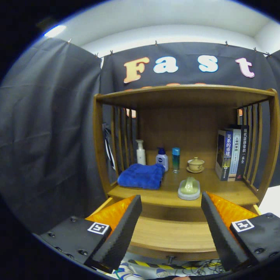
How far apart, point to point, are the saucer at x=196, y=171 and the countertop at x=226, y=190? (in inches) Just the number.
8.7
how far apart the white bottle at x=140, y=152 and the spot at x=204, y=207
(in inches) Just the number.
22.5
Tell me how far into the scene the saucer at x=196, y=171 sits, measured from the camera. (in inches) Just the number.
22.9
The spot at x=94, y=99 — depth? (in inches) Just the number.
16.8
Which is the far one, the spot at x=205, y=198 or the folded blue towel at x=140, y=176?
folded blue towel at x=140, y=176
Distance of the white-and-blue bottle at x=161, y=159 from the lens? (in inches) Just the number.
25.5
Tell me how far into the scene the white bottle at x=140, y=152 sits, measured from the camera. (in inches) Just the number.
26.7
